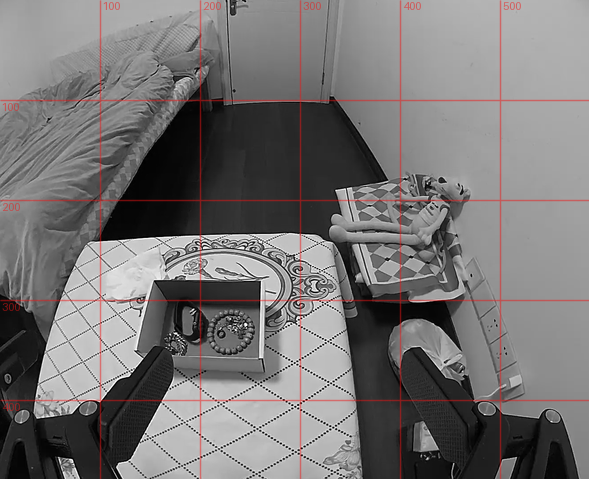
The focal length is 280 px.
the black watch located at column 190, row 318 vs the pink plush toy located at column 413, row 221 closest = black watch
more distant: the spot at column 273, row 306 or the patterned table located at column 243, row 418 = spot at column 273, row 306
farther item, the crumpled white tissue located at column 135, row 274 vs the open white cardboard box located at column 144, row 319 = crumpled white tissue
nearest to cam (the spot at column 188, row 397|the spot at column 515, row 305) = spot at column 188, row 397
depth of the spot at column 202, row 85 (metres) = 1.90
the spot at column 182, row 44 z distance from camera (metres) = 1.55
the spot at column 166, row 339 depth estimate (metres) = 0.38
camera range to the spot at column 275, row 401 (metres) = 0.34
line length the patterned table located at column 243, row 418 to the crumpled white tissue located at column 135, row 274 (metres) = 0.33
